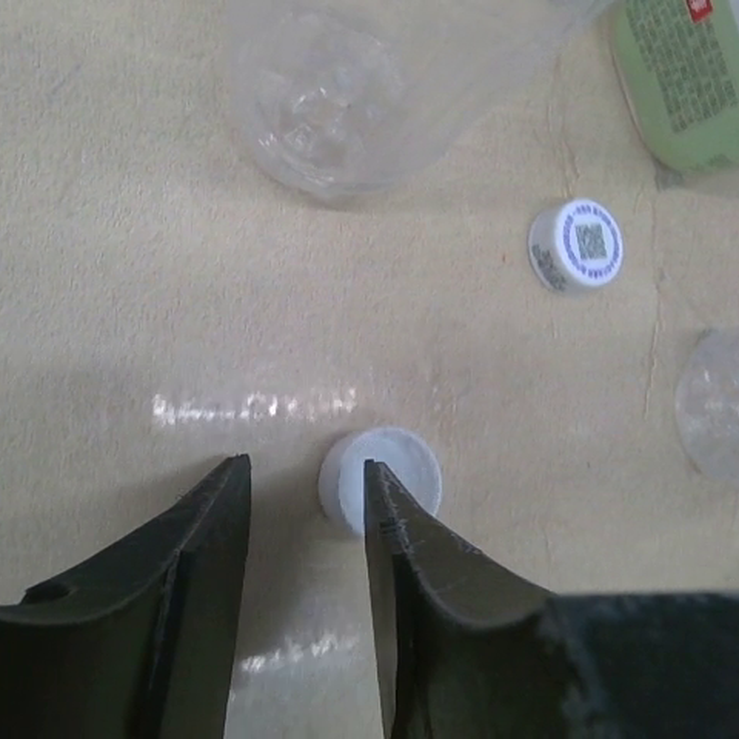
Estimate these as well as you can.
Prompt: In the approach direction, what's the distance between the fingertips and the white cap @ (576, 237)?
[A] 42 millimeters [B] 77 millimeters
Response: [B] 77 millimeters

Prompt: Relative to my gripper, is the white cap @ (576, 237) on the left or the right?
[A] right [B] left
Response: [A] right

